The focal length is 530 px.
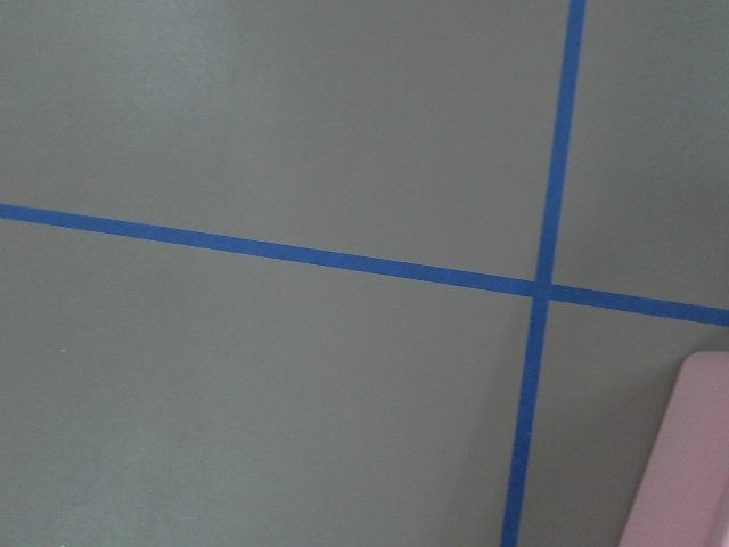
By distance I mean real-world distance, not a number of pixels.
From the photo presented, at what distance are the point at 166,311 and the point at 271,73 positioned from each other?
0.570ft

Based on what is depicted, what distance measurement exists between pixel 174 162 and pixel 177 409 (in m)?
0.17

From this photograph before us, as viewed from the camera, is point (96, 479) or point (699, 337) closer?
point (699, 337)

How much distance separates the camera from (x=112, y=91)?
364mm

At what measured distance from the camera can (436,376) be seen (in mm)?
333

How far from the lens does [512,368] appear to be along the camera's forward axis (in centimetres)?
32.8

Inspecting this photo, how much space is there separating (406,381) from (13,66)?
35.2cm

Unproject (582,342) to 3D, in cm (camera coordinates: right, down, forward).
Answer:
(13.4, 4.1, 32.5)

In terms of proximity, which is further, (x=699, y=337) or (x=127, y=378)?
(x=127, y=378)

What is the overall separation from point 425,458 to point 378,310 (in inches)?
3.82

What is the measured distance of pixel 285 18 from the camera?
1.161ft

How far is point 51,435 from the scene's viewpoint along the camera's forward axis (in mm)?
358

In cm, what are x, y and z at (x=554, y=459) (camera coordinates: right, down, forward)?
(11.6, 11.3, 32.3)

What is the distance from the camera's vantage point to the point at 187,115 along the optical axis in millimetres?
358

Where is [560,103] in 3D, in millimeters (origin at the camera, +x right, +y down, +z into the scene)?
(124, -109, 333)

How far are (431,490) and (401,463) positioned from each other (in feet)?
0.08

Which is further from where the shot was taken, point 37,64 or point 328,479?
point 37,64

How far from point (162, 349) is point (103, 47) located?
213 mm

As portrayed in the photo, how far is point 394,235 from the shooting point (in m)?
0.34

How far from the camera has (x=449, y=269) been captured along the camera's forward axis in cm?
33.5

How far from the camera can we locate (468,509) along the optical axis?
0.33m
